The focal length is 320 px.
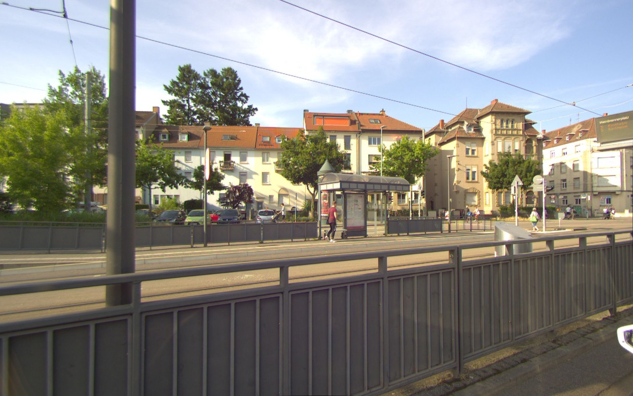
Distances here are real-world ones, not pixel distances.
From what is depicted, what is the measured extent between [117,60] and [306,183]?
3851cm

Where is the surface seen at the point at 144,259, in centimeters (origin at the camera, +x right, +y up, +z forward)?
(-496, -162, 921)

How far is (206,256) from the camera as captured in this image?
10.1m

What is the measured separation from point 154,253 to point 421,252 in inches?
334

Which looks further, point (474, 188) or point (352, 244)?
point (474, 188)

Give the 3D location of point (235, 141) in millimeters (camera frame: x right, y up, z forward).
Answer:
(-12403, 8384, 48040)

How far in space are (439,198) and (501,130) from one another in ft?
45.3

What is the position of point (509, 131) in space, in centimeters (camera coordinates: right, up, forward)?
(2952, 1029, 5030)

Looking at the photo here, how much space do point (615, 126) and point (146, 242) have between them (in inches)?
558

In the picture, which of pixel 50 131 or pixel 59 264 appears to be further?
pixel 50 131

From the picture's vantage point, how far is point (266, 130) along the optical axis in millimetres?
51337

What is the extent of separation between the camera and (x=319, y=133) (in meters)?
39.8

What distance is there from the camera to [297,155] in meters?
38.2

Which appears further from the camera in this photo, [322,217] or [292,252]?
[322,217]

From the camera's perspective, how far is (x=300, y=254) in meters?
10.5

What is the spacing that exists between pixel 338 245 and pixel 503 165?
37.7 meters

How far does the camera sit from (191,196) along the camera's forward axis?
135ft

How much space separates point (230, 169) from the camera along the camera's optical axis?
156ft

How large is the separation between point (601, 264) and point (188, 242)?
1209 cm

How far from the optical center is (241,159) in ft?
157

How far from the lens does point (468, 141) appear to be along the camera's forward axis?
51.8 metres

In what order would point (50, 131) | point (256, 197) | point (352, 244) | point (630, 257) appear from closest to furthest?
point (630, 257) → point (352, 244) → point (50, 131) → point (256, 197)

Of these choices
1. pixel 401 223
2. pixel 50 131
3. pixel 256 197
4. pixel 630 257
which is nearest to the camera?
pixel 630 257
